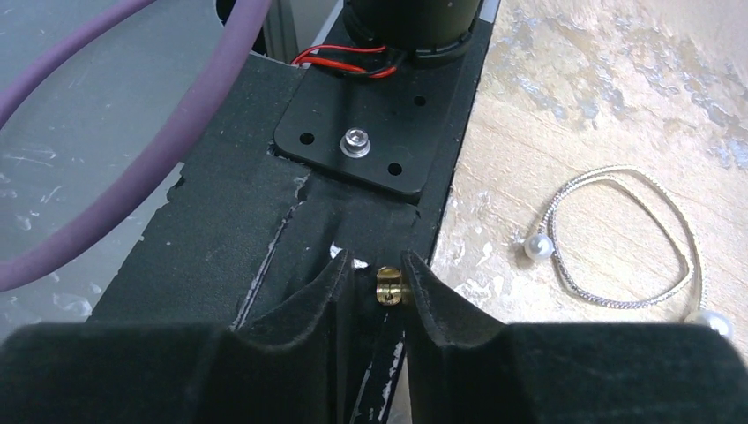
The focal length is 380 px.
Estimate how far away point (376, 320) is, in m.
0.146
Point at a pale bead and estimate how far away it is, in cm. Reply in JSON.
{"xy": [538, 245], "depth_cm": 15.9}
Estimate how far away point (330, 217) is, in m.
0.159
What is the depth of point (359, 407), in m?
0.134
